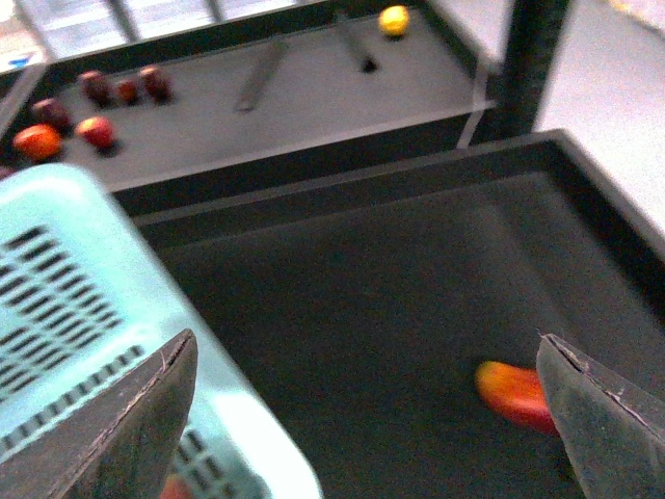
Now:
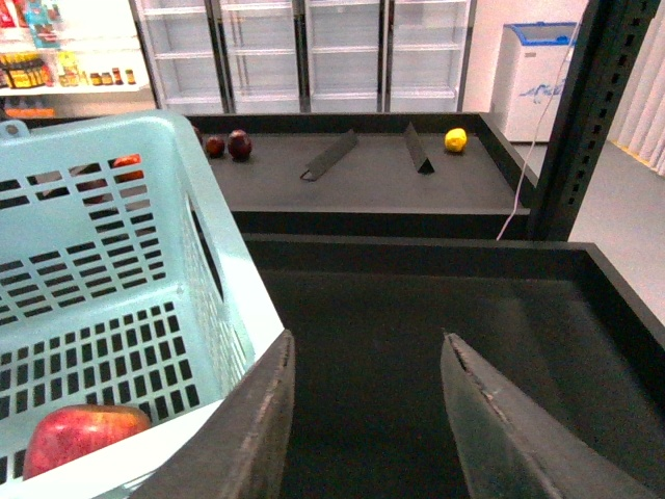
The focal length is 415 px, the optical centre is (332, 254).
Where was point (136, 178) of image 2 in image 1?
[49, 247]
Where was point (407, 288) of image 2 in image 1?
[382, 221]
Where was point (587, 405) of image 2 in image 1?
[578, 309]
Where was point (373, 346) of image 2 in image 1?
[363, 297]
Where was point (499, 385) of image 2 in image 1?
on the gripper
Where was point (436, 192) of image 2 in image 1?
[387, 95]
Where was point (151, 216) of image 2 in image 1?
[84, 277]
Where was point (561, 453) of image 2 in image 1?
on the gripper
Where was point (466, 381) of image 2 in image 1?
on the gripper
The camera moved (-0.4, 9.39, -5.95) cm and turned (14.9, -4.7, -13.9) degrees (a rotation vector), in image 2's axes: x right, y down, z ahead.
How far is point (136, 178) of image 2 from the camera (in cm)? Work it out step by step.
Same point in image 1: (49, 247)
Lens distortion: small
Corrected for the turn = (49, 247) rotated by (-14.9, 4.7, 13.9) degrees = (91, 291)
Disparity in y = 291 - 178 = 113 px
Pixels from centre = 291 - 254 = 37 px
Depth = (focal length * move down - pixels from centre * move ahead) / disparity = (415 * 9.39 - 37 * (-5.95)) / 113 = (3896.85 - (-220.15)) / 113 = 4117 / 113 = 36.4 cm
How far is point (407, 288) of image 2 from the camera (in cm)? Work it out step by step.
Same point in image 1: (382, 221)
Lens distortion: small
Corrected for the turn = (382, 221) rotated by (-14.9, 4.7, 13.9) degrees = (411, 347)
Disparity in y = 347 - 288 = 59 px
Pixels from centre = 347 - 254 = 93 px
Depth = (focal length * move down - pixels from centre * move ahead) / disparity = (415 * 9.39 - 93 * (-5.95)) / 59 = (3896.85 - (-553.35)) / 59 = 4450.2 / 59 = 75.4 cm
